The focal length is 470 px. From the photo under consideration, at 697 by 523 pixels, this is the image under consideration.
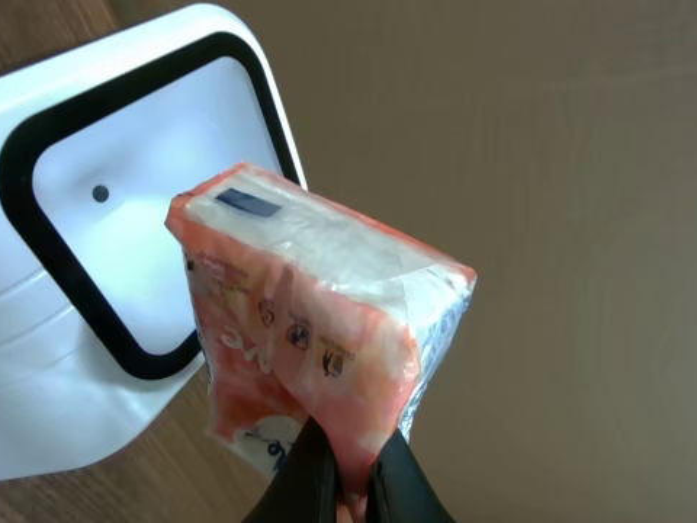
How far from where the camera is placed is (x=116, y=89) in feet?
0.366

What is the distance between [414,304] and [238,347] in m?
0.037

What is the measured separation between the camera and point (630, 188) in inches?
8.94

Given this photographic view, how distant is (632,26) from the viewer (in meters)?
0.186

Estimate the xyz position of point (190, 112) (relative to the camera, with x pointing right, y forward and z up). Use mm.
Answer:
(-44, 131, 41)

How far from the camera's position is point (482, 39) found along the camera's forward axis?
0.654ft

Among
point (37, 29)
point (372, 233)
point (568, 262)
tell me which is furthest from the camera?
point (568, 262)

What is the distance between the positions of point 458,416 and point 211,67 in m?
0.310

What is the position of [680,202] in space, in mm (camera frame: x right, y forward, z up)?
(162, 227, 29)

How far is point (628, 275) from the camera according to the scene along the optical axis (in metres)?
0.257

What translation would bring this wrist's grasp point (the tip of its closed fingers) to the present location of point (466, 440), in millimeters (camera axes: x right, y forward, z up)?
(95, 284, -110)

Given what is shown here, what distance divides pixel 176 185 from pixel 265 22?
11.9 cm

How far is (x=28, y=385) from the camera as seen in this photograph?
0.342ft

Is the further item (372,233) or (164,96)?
(164,96)

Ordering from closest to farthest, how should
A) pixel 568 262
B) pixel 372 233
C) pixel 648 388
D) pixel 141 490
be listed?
pixel 372 233 < pixel 141 490 < pixel 568 262 < pixel 648 388

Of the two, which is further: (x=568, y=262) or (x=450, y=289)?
(x=568, y=262)

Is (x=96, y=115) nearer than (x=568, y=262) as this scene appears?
Yes

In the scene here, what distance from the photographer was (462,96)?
216 mm

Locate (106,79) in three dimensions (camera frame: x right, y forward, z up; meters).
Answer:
(-0.056, 0.109, 0.042)

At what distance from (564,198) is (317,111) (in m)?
0.132

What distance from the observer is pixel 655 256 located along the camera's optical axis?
24.7cm

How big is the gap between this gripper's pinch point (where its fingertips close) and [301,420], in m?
0.011

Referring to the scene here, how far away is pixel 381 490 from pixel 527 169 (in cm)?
20.1

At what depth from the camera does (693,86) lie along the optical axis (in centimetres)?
19.5

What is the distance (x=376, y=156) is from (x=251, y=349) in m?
0.171

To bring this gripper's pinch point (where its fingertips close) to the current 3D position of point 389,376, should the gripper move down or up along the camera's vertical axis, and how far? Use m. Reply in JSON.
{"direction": "up", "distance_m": 0.017}

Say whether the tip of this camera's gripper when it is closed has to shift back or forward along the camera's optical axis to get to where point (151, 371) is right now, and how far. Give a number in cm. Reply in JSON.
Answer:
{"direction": "forward", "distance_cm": 3.5}
